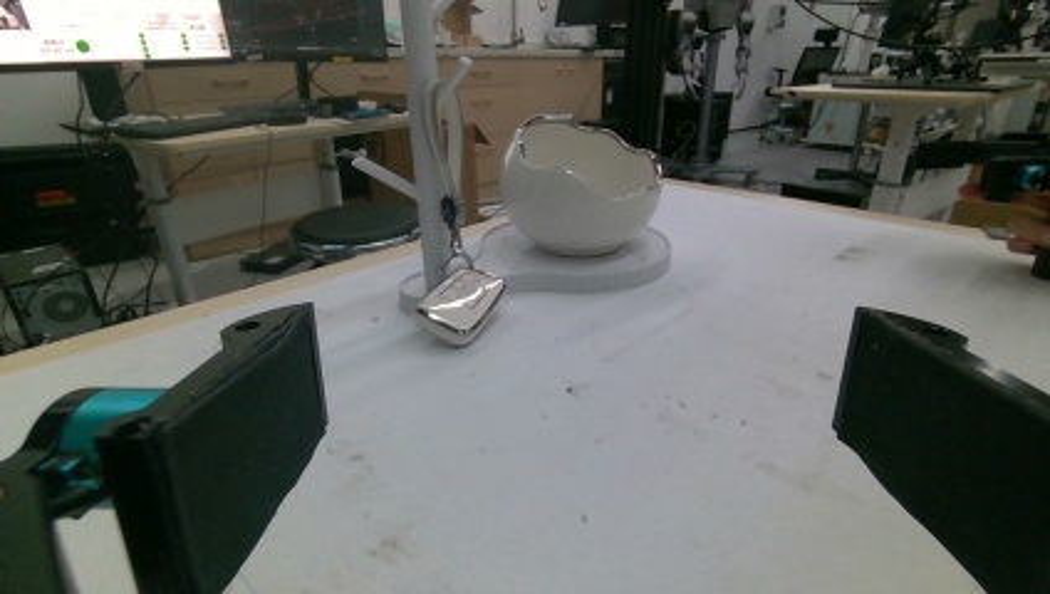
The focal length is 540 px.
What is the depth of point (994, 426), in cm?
6.3
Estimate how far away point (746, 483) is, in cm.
22.9
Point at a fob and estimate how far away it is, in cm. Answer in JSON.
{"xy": [454, 310], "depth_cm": 34.4}
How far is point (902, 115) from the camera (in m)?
1.900
